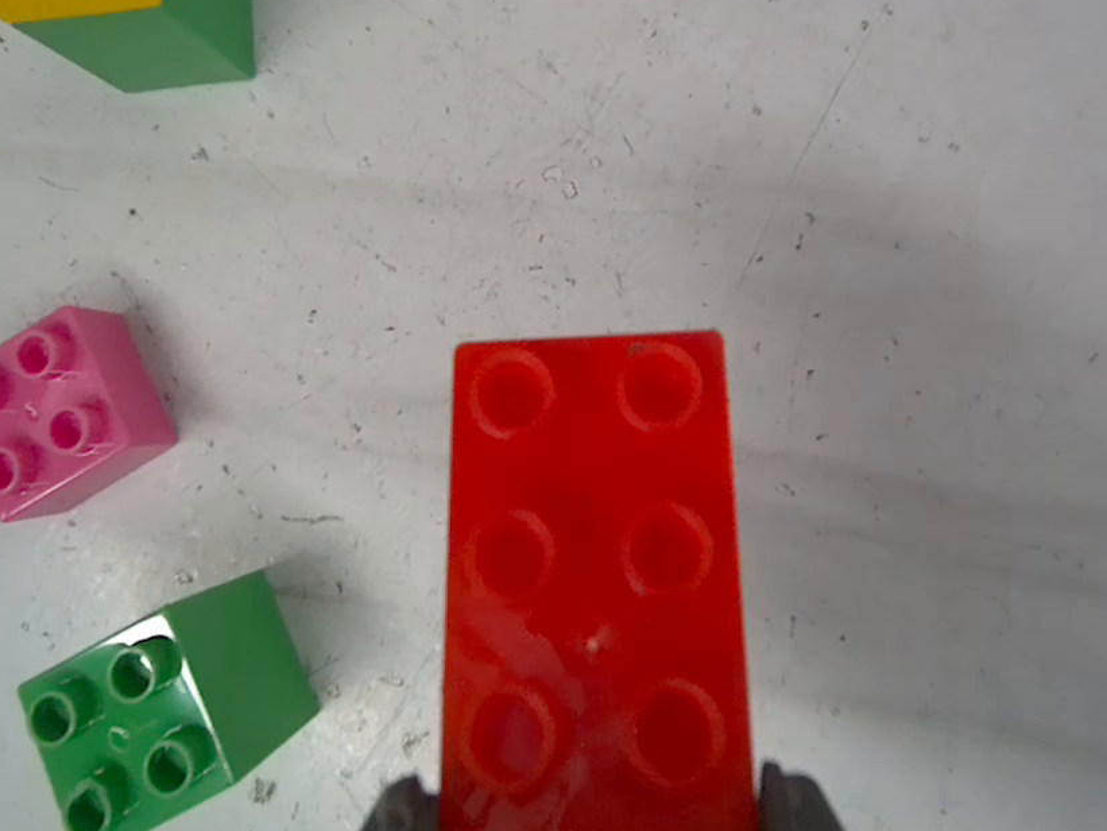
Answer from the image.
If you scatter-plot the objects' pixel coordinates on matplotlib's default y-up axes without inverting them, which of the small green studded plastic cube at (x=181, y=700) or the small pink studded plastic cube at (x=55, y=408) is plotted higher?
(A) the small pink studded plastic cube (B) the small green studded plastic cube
B
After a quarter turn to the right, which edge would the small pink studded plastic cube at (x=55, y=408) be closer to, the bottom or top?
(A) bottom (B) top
B
